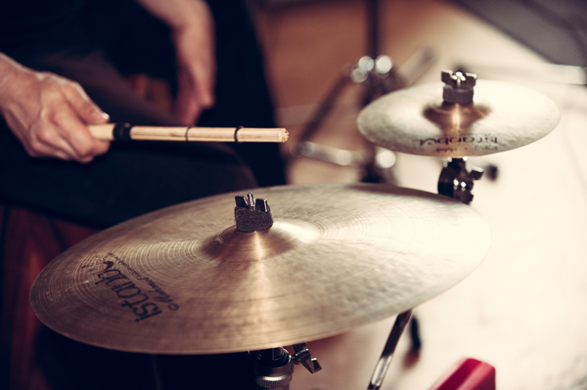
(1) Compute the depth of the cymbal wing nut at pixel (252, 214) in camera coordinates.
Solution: 704mm
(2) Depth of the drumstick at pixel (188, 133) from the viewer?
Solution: 772mm
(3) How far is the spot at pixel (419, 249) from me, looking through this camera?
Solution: 662mm
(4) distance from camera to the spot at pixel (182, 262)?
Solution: 693mm
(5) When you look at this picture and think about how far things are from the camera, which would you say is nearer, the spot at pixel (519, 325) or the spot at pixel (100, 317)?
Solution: the spot at pixel (100, 317)
